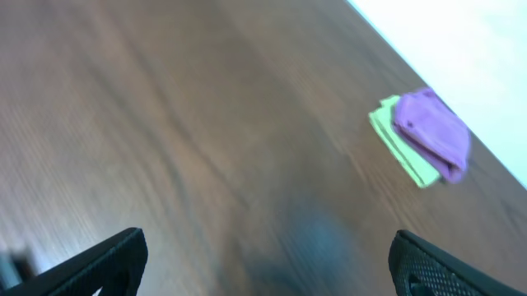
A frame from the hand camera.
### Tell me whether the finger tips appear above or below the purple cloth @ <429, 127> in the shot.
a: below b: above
a: below

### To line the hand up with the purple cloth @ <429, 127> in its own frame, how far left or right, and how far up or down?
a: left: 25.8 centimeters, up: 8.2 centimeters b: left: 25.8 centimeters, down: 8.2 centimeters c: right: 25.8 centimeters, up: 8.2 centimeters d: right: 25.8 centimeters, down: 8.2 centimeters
d: right: 25.8 centimeters, down: 8.2 centimeters

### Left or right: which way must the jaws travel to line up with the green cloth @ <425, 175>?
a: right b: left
a: right

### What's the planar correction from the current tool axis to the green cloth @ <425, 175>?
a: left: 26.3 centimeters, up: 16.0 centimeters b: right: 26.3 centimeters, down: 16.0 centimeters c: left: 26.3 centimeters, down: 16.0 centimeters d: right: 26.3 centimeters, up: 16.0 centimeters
b: right: 26.3 centimeters, down: 16.0 centimeters

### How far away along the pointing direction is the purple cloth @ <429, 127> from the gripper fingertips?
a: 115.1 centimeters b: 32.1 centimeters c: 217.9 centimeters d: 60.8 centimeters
b: 32.1 centimeters

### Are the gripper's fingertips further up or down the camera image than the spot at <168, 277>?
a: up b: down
a: up

